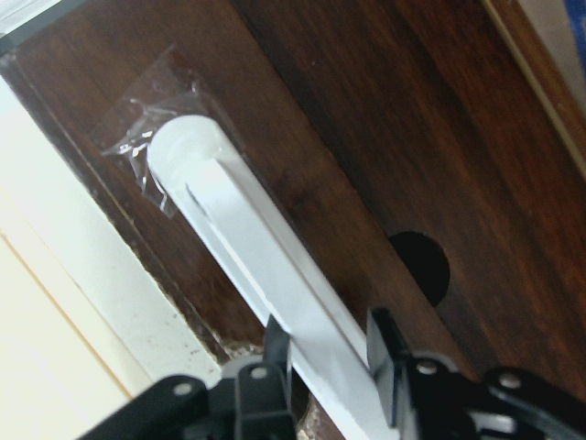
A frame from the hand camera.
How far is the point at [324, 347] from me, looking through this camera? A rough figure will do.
Approx. 14 centimeters.
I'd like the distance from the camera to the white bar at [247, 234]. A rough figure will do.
Approx. 14 centimeters.
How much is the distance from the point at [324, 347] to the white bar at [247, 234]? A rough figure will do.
Approx. 4 centimeters.
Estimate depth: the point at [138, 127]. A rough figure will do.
Approx. 18 centimeters.
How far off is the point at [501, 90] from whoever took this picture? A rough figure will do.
Approx. 20 centimeters.
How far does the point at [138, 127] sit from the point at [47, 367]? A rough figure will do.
Approx. 11 centimeters.
